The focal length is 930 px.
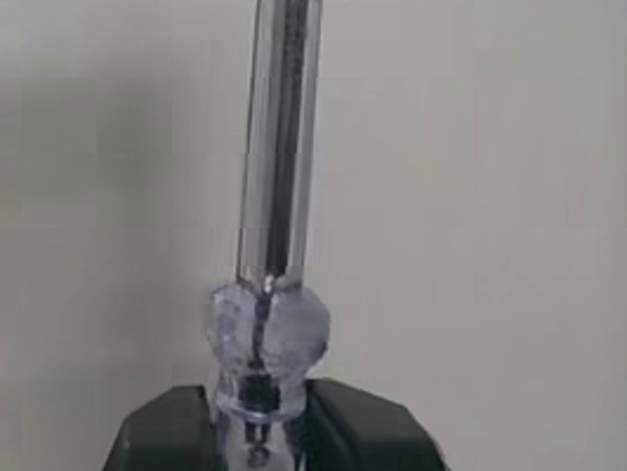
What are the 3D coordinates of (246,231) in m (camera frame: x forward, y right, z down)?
(0.100, -0.007, 0.000)

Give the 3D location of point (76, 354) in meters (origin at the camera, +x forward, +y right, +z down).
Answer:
(0.105, -0.027, 0.014)

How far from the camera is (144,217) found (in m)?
0.105

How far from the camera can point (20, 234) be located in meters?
0.104

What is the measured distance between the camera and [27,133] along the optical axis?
103 mm

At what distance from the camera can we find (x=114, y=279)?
10.5 cm

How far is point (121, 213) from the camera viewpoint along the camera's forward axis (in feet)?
0.343

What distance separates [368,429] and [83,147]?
4.6 centimetres

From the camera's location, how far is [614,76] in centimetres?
12.1

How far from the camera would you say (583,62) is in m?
0.119

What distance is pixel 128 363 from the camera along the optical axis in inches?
4.15
